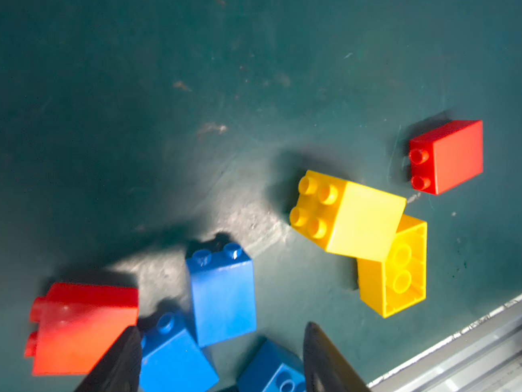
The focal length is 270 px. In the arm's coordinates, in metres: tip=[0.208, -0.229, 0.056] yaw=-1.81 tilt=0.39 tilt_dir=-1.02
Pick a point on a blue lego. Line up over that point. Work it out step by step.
Blue lego: at (222, 271)
Where the gripper would land: (198, 272)
Offset right in the picture ≈ 0.011 m
Offset up in the picture ≈ -0.002 m
Picture right, in the arm's axes = (cos(yaw), sin(yaw)) = (cos(-1.81), sin(-1.81)) = (-0.237, -0.972)
Picture up, in the arm's axes = (-sin(yaw), cos(yaw)) = (0.972, -0.237)
Move = offset right × picture right + offset up × picture up = 0.011 × (-0.237, -0.972) + (-0.002) × (0.972, -0.237) = (-0.005, -0.010) m
New position = tip + move = (0.208, -0.229) + (-0.005, -0.010) = (0.203, -0.239) m
Length of the move = √((-0.005)² + (-0.010)²) = 0.011 m
Lined up already (within 0.02 m)? 0.011 < 0.02, so yes
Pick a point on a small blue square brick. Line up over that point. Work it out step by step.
Small blue square brick: at (176, 369)
Where the gripper would land: (198, 272)
Offset right in the picture ≈ -0.011 m
Offset up in the picture ≈ -0.050 m
Picture right, in the arm's axes = (cos(yaw), sin(yaw)) = (cos(-1.81), sin(-1.81)) = (-0.237, -0.972)
Picture up, in the arm's axes = (-sin(yaw), cos(yaw)) = (0.972, -0.237)
Move = offset right × picture right + offset up × picture up = -0.011 × (-0.237, -0.972) + (-0.050) × (0.972, -0.237) = (-0.046, 0.023) m
New position = tip + move = (0.208, -0.229) + (-0.046, 0.023) = (0.162, -0.206) m
Length of the move = √((-0.046)² + 0.023²) = 0.051 m
Lined up already (within 0.02 m)? 0.051 ≥ 0.02, so no
